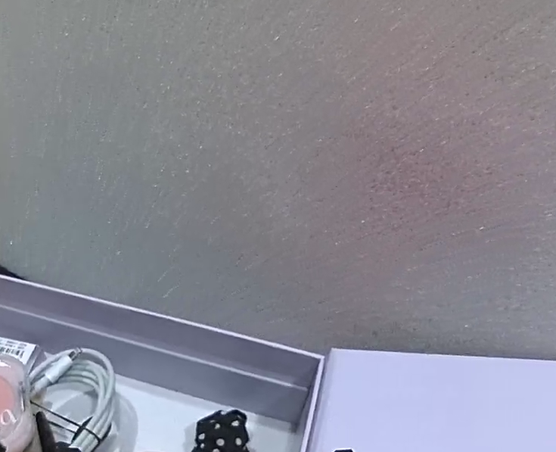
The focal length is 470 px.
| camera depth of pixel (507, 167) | 139 millimetres. |
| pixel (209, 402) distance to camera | 215 millimetres. |
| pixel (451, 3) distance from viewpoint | 124 millimetres. |
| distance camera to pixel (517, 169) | 138 millimetres. |
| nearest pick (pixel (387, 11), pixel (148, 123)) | Pixel (387, 11). |
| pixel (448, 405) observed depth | 150 millimetres. |
